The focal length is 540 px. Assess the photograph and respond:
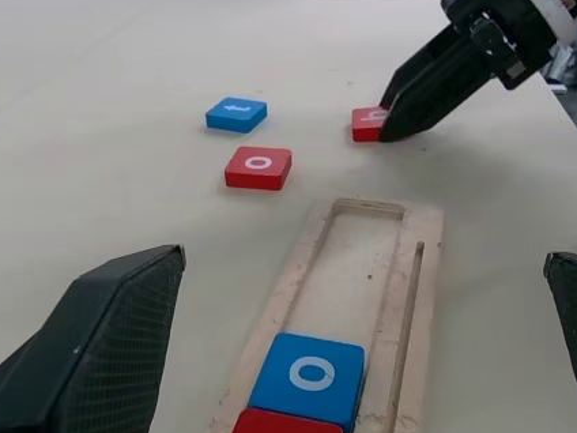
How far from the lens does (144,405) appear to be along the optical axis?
8.4cm

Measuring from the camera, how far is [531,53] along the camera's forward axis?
0.26 metres

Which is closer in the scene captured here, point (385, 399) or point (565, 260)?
point (565, 260)

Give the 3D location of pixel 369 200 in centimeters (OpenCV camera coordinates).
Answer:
(3.9, -0.7, 25.6)

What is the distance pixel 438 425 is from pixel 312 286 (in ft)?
0.24

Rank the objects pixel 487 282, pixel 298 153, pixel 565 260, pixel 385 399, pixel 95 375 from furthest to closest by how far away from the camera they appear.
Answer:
1. pixel 298 153
2. pixel 487 282
3. pixel 385 399
4. pixel 565 260
5. pixel 95 375

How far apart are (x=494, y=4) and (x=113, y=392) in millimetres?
257

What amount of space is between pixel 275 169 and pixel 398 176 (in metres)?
0.07

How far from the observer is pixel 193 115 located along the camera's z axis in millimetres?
367

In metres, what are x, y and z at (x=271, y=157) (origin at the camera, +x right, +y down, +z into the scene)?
(-0.009, -0.031, 0.290)

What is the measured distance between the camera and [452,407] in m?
0.17

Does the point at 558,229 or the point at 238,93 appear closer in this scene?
the point at 558,229

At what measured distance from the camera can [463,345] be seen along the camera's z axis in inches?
7.62

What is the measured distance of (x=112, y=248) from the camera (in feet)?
0.81

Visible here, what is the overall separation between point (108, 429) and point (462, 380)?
141mm

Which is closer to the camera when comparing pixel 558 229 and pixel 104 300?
pixel 104 300

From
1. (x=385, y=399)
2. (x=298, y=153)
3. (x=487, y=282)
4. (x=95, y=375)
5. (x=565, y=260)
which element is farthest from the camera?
(x=298, y=153)

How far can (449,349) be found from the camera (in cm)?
19.2

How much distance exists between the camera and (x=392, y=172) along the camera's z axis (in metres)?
0.29

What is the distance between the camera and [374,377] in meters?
0.17

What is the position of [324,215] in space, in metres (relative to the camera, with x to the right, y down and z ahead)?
(0.017, 0.000, 0.249)

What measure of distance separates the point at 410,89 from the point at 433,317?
14.4 cm
